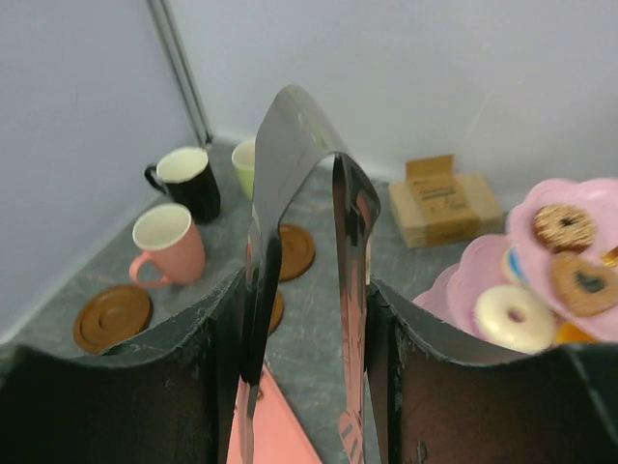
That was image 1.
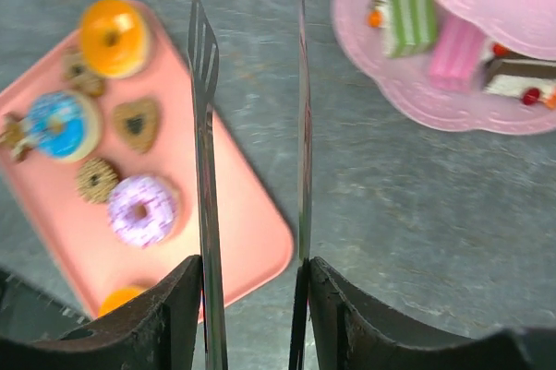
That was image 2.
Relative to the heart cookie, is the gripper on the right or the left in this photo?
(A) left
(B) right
B
